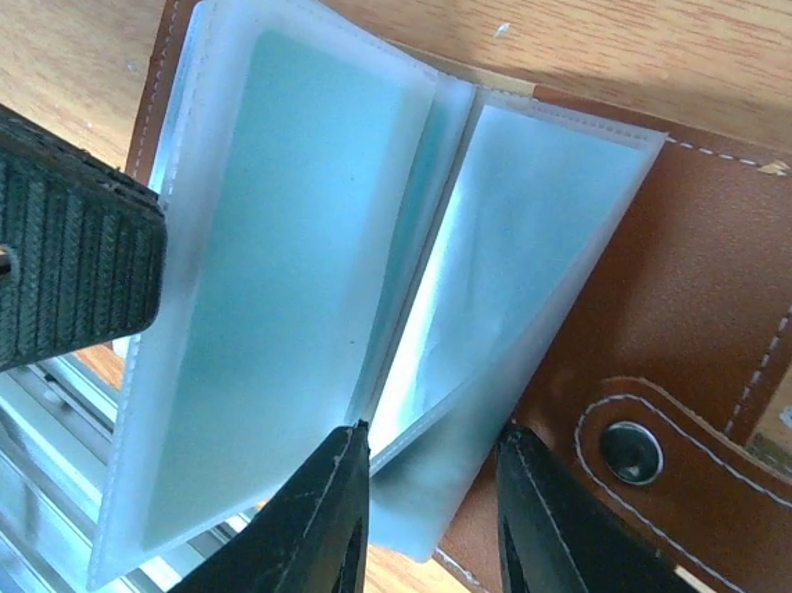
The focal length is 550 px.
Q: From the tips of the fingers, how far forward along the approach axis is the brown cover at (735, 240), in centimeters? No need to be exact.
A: About 2 cm
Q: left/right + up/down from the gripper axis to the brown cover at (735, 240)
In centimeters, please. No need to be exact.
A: Right 5 cm / up 3 cm
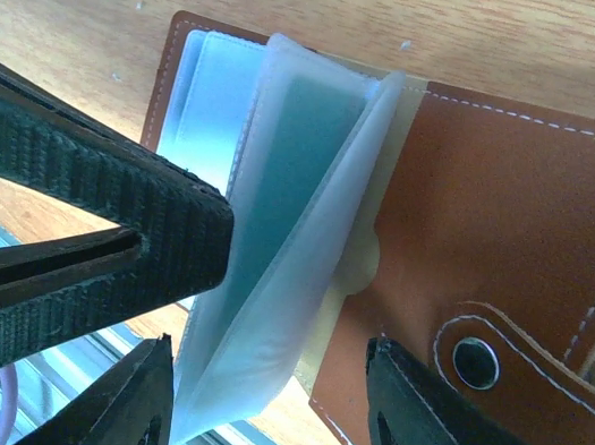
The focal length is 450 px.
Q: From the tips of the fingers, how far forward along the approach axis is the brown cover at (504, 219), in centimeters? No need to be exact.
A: About 3 cm
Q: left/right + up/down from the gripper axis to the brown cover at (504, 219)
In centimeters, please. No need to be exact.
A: Right 6 cm / up 2 cm
